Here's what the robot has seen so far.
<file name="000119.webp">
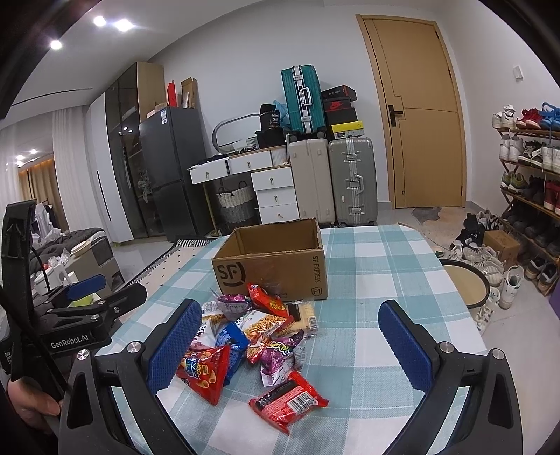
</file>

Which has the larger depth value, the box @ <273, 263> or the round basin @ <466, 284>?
The round basin

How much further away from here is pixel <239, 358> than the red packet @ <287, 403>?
Roughly 2.6 in

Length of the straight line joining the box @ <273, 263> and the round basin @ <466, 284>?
Roughly 24.6 in

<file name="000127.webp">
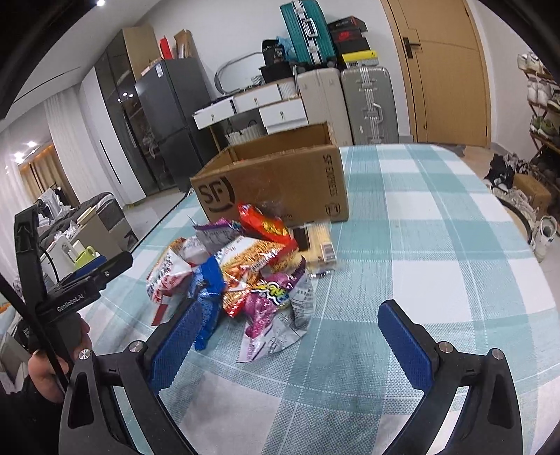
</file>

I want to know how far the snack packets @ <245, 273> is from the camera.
Roughly 7.1 in

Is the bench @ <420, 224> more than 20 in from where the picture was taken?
No

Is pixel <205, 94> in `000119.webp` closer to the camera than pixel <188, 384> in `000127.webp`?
No

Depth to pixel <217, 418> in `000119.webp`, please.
Roughly 7.5 in

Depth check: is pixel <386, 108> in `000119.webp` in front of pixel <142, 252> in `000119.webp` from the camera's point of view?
Yes

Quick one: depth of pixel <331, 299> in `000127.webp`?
Roughly 7.6 in

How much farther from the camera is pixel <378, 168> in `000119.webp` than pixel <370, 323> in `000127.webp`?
69.5 in

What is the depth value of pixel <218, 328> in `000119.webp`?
Roughly 12.8 in

